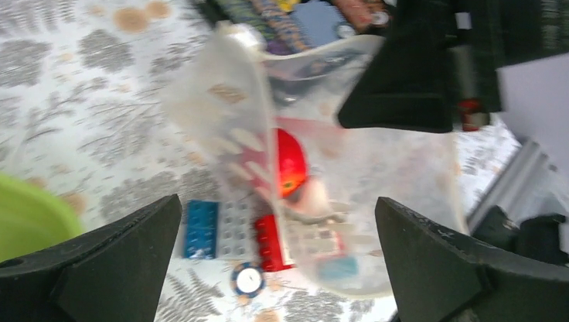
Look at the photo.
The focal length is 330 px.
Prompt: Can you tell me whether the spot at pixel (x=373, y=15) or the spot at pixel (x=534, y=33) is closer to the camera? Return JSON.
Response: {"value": "spot at pixel (x=534, y=33)"}

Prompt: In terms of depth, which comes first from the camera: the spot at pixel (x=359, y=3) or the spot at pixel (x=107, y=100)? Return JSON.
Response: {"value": "spot at pixel (x=107, y=100)"}

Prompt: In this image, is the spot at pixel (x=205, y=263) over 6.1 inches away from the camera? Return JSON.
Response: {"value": true}

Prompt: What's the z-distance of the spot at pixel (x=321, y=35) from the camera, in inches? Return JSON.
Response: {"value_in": 20.1}

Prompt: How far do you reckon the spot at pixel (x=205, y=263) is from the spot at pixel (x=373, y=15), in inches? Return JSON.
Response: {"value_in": 18.4}

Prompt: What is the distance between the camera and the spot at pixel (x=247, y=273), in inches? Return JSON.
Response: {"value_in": 15.2}

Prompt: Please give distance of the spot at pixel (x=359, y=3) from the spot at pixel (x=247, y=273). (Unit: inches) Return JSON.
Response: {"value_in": 17.6}

